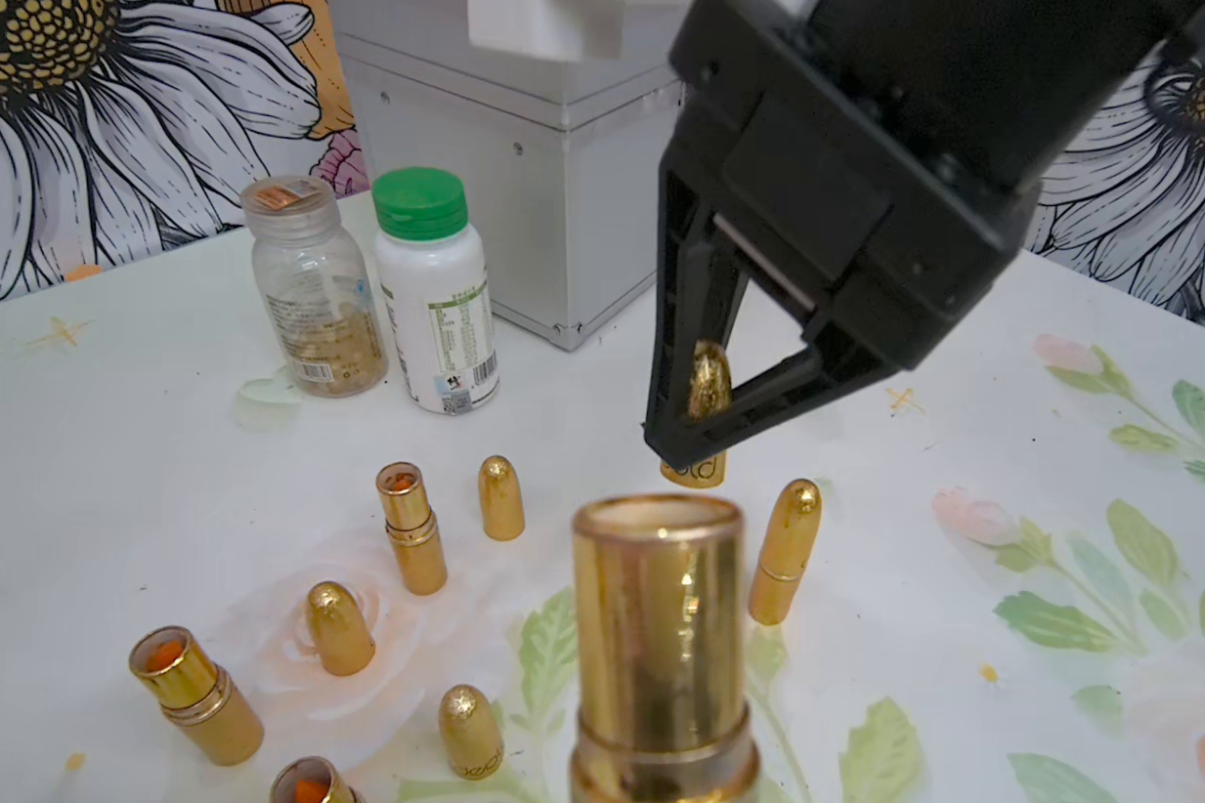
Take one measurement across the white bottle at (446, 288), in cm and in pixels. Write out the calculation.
True size ≈ 4.9 cm
Edges: (383, 298), (487, 283)
Apparent size = √((487 - 383)² + (298 - 283)²) = 105 px
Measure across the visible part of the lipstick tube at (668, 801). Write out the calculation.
True size ≈ 1.7 cm
Edges: (573, 801), (754, 801)
Apparent size = 754 - 573 = 181 px
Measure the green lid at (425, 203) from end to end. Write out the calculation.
True size ≈ 3.9 cm
Edges: (374, 203), (465, 203)
Apparent size = 465 - 374 = 91 px
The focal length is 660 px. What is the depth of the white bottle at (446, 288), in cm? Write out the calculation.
Depth = focal length · true size / apparent size = 660 · 4.9 / 105 = 30.8 cm
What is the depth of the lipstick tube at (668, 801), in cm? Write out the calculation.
Depth = focal length · true size / apparent size = 660 · 1.7 / 181 = 6.2 cm
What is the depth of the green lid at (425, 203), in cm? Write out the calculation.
Depth = focal length · true size / apparent size = 660 · 3.9 / 91 = 28.3 cm
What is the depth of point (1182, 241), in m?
0.543
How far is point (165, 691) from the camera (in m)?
0.201
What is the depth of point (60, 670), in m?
0.254
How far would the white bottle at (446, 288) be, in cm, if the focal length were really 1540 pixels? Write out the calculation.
Depth = focal length · true size / apparent size = 1540 · 4.9 / 105 = 71.9 cm
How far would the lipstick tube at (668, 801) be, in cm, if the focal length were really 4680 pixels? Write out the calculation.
Depth = focal length · true size / apparent size = 4680 · 1.7 / 181 = 44.0 cm
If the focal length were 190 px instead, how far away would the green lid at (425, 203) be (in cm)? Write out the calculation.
Depth = focal length · true size / apparent size = 190 · 3.9 / 91 = 8.1 cm
